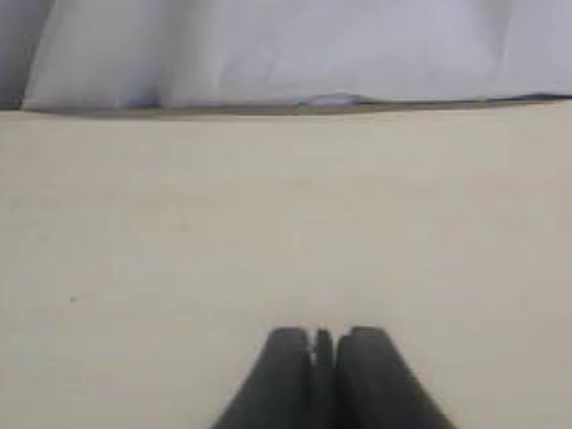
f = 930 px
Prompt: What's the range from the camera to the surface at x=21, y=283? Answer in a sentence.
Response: The surface at x=21, y=283 sits 51.2 centimetres from the camera.

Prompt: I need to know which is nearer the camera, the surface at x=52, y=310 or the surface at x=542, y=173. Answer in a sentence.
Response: Depth-wise, of the surface at x=52, y=310 and the surface at x=542, y=173, the nearer is the surface at x=52, y=310.

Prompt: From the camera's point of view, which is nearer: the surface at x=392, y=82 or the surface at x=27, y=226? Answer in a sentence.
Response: Looking at the surface at x=392, y=82 and the surface at x=27, y=226, the camera sits closer to the surface at x=27, y=226.

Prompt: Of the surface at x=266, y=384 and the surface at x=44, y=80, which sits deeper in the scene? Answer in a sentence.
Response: For the surface at x=266, y=384 versus the surface at x=44, y=80, the deeper object is the surface at x=44, y=80.

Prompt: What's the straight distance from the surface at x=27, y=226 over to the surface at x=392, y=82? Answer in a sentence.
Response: The direct distance between the surface at x=27, y=226 and the surface at x=392, y=82 works out to 27.4 centimetres.

